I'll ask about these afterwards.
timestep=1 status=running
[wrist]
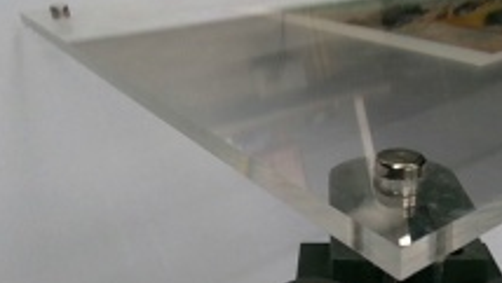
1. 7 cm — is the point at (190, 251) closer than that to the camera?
no
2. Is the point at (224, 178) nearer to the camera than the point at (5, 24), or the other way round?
the point at (224, 178)
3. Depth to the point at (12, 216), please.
about 17.4 cm
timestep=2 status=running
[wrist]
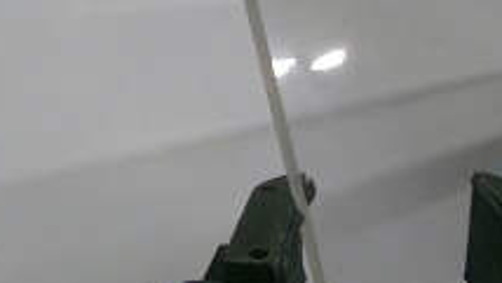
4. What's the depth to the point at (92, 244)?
about 17.6 cm
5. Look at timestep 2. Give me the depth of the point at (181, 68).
about 25.3 cm
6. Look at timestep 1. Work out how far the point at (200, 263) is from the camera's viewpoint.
about 16.3 cm
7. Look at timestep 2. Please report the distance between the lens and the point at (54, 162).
about 20.2 cm
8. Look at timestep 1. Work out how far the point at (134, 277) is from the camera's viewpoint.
about 15.8 cm
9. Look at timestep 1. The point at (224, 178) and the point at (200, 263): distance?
about 3.9 cm
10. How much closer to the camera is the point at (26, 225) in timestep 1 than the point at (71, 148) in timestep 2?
3.6 cm
